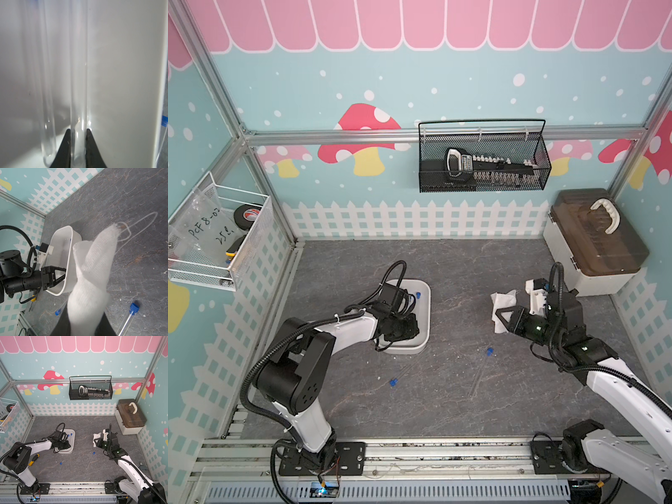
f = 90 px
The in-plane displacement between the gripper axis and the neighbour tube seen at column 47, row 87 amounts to three centimetres left and four centimetres up.
